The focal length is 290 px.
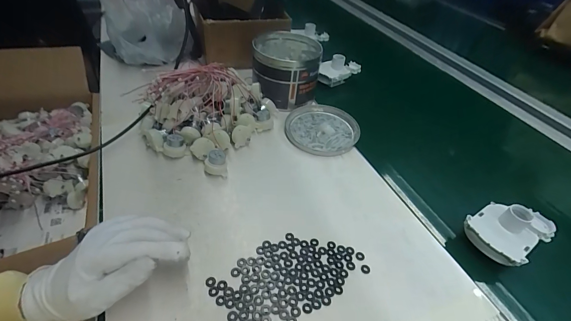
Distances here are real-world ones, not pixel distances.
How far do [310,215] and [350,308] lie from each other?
0.12 metres

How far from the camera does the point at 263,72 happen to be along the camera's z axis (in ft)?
1.64

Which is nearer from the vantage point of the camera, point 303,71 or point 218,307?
point 218,307

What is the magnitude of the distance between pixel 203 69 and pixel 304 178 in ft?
0.73

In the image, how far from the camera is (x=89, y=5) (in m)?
1.20

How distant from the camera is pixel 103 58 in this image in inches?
24.70

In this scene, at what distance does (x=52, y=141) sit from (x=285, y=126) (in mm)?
445

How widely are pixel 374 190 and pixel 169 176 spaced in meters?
0.29

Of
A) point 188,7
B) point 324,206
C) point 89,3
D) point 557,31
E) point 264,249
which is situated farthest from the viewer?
point 89,3

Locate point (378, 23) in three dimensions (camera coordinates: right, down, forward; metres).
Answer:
(0.318, -0.472, 0.995)

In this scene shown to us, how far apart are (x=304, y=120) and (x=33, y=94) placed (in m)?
0.63

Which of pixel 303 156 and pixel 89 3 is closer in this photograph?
pixel 303 156

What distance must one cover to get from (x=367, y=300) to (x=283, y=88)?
1.171 ft

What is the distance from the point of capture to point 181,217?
35.9 centimetres

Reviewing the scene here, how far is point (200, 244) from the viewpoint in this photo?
34.3 centimetres

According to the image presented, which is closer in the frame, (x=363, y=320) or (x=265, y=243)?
(x=363, y=320)

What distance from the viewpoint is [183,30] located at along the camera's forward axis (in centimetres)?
55.6

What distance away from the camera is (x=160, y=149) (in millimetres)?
439

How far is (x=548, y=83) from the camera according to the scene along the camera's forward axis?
0.91 m

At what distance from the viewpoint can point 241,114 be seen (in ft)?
1.57

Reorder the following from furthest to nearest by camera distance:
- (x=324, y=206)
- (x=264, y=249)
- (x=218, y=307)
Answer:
(x=324, y=206) > (x=264, y=249) > (x=218, y=307)

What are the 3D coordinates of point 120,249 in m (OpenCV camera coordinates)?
(-0.151, 0.081, 0.265)

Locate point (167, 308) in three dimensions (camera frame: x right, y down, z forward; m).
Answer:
(-0.117, 0.147, 0.286)
